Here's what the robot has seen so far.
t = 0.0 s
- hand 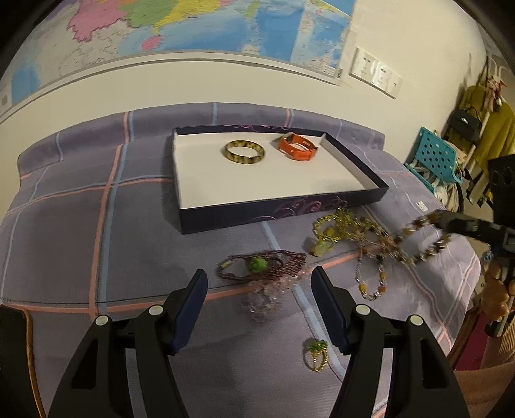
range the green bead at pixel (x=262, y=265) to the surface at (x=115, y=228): 148mm
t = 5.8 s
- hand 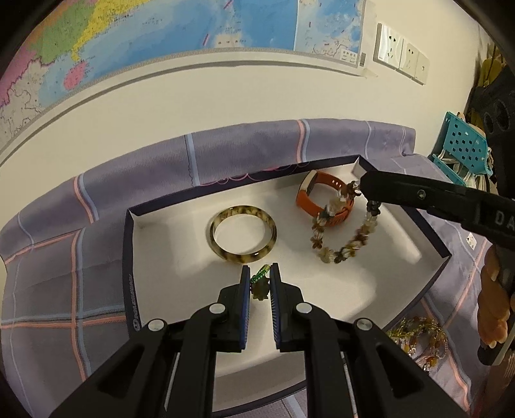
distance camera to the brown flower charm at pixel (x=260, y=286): 118mm
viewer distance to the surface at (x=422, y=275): 161mm
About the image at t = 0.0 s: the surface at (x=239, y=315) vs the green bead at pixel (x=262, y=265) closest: the surface at (x=239, y=315)
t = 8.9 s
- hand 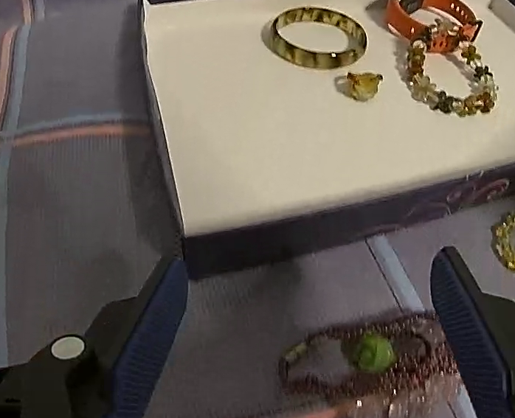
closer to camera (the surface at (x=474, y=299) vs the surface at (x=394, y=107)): the surface at (x=474, y=299)
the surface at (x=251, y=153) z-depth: 214mm
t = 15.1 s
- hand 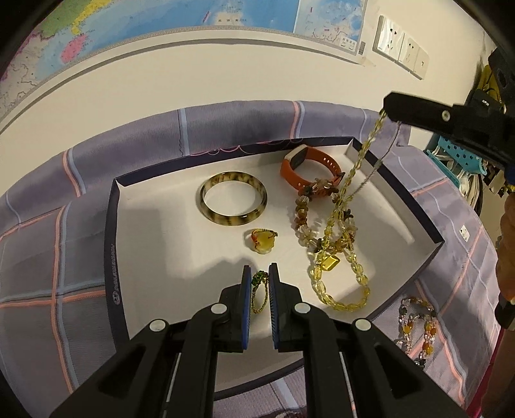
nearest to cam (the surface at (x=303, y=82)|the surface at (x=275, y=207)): the surface at (x=275, y=207)
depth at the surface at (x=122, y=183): 156mm
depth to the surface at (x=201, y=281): 135mm
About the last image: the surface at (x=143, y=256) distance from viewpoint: 139mm
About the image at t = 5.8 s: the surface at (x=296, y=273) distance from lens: 164mm
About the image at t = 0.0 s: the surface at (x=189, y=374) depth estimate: 98mm
